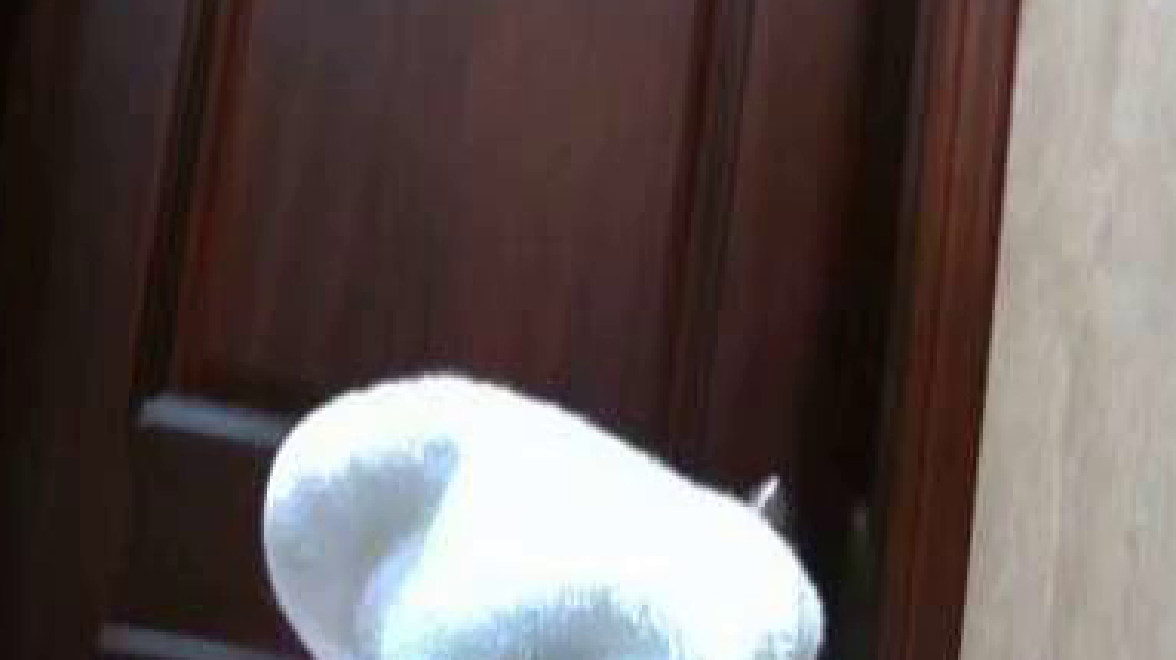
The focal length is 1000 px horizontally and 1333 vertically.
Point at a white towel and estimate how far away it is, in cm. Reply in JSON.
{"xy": [480, 560], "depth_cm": 19.2}
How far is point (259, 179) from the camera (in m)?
0.78
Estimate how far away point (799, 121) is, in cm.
84.8
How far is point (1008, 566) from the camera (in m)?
0.77
